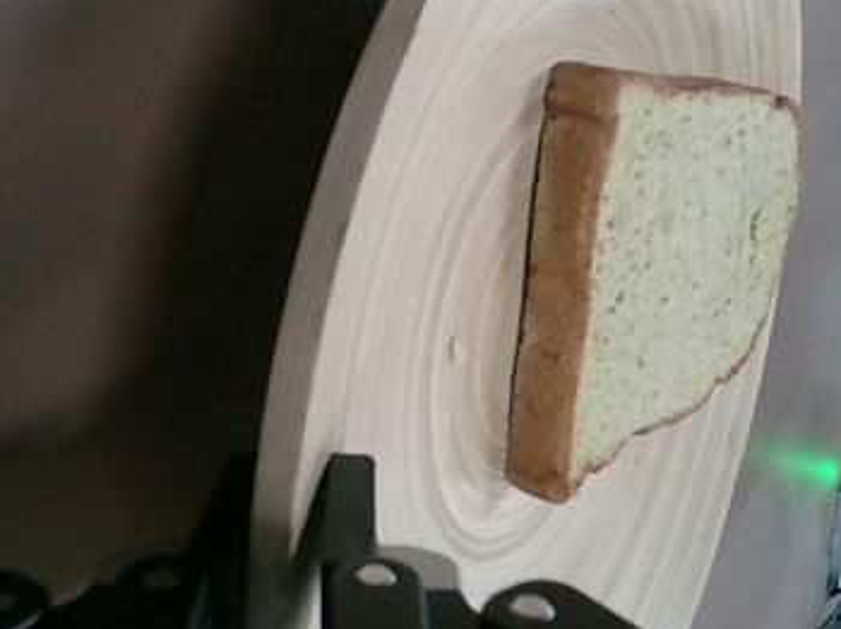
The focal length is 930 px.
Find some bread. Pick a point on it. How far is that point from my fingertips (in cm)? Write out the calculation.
Where the fingertips would meet: pixel (295, 544), depth ≈ 16.4 cm
Bread: pixel (669, 176), depth ≈ 24.9 cm
Forward = object depth − fingertip depth = 24.9 − 16.4 = 8.5 cm
Right of the fingertips ≈ 9.5 cm
Down from the fingertips ≈ -6.7 cm
Total distance = √(forward² + right² + down²) = √(8.5² + 9.5² + (-6.7)²) = 14.4 cm
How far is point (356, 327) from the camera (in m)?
0.173
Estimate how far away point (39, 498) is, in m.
0.153
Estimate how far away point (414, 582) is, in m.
0.118
